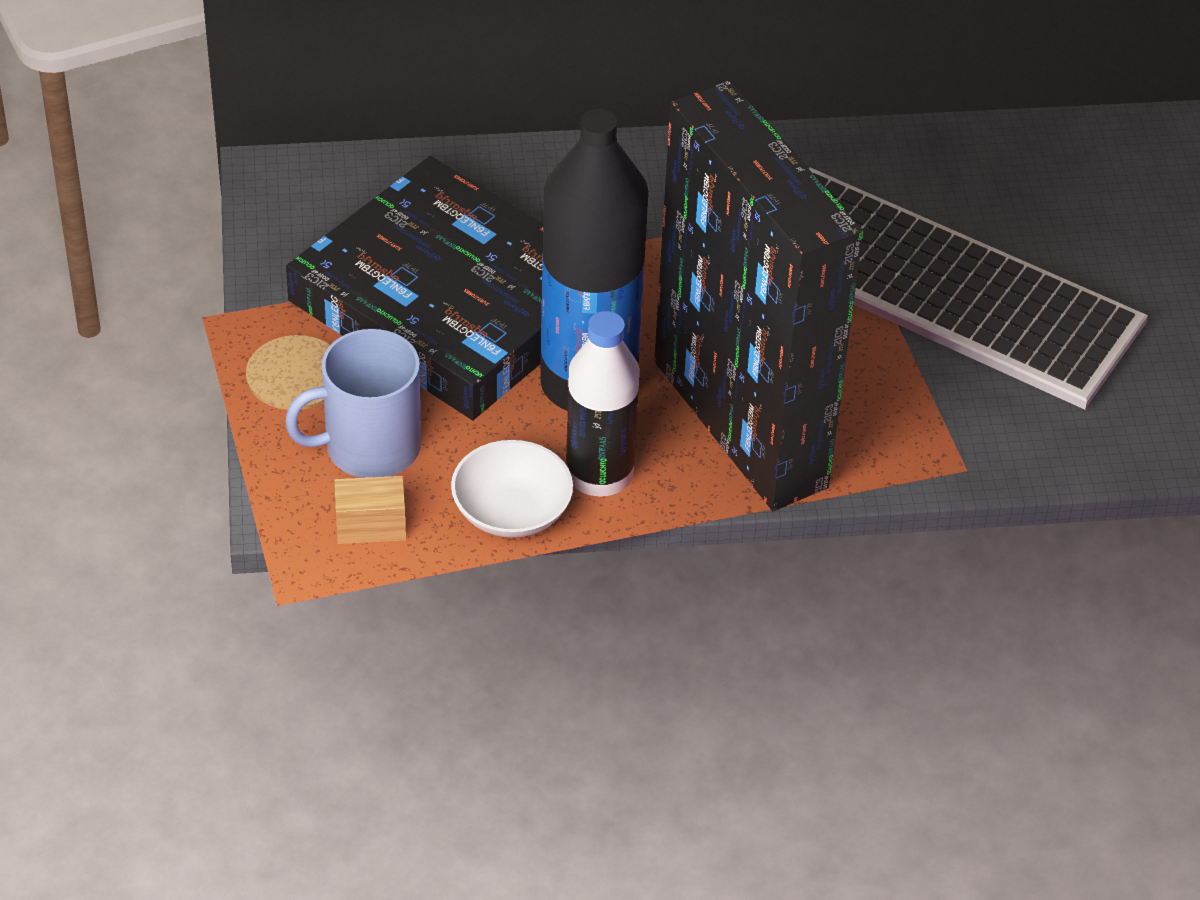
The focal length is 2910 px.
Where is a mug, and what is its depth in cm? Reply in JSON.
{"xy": [366, 404], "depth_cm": 246.9}
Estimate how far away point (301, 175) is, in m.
2.794
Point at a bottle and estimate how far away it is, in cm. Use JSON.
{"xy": [590, 248], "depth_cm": 244.3}
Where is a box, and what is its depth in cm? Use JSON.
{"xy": [754, 293], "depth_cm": 239.9}
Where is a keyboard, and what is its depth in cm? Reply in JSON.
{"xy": [985, 300], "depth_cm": 268.5}
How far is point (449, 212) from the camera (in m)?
2.697
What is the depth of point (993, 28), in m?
3.008
